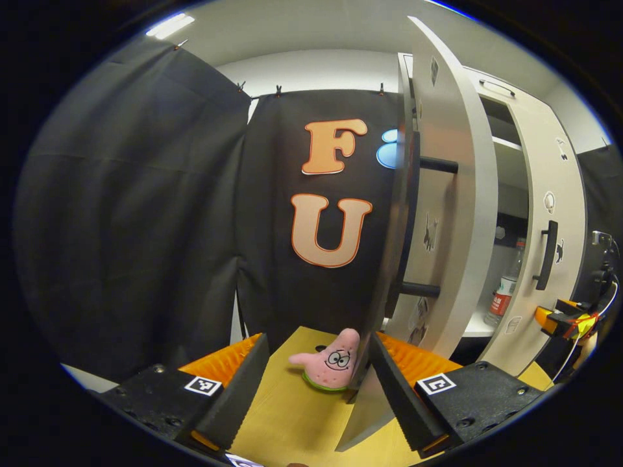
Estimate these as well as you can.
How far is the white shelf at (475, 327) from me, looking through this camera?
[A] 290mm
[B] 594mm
[A] 290mm
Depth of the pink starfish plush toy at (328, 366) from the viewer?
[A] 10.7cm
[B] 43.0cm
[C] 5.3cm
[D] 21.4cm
[B] 43.0cm
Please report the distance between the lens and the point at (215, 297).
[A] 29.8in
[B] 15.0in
[A] 29.8in
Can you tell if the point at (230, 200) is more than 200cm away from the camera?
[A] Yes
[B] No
[B] No
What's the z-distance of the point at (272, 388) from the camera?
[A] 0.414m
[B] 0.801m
[A] 0.414m
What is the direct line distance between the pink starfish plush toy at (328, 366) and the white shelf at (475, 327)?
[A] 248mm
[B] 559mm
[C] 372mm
[C] 372mm
